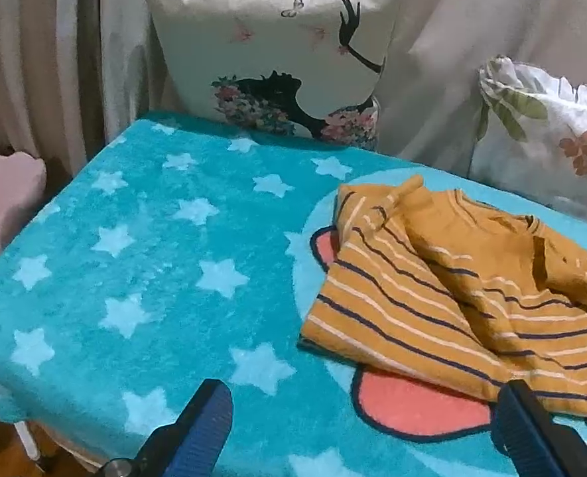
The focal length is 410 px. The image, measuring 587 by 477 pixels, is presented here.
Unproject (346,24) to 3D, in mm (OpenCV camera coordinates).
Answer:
(57, -275, 468)

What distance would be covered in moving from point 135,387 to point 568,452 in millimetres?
347

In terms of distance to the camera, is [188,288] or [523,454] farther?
[188,288]

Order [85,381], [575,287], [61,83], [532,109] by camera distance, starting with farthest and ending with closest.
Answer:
[61,83] > [532,109] > [575,287] > [85,381]

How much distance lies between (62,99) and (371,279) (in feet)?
2.213

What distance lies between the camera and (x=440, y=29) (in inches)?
20.72

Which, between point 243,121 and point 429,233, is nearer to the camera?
point 429,233

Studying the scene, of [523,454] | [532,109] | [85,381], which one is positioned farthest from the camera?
[532,109]

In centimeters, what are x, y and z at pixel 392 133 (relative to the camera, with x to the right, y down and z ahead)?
(16.6, -18.2, 67.1)

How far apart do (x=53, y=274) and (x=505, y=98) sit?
638 millimetres

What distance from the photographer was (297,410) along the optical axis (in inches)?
12.88

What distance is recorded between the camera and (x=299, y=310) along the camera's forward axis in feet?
1.336

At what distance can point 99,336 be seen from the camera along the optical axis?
367mm

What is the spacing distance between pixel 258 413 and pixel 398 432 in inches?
4.76

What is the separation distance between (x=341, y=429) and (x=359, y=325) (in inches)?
3.76

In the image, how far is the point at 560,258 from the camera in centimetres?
40.0

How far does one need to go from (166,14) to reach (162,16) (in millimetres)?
11

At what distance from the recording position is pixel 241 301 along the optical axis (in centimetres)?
41.2

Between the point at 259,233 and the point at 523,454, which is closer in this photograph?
the point at 523,454

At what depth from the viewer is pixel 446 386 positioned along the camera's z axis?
334 millimetres

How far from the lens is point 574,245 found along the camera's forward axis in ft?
1.609

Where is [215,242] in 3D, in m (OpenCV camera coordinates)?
(-0.092, 0.004, 0.471)

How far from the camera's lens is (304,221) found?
1.670ft
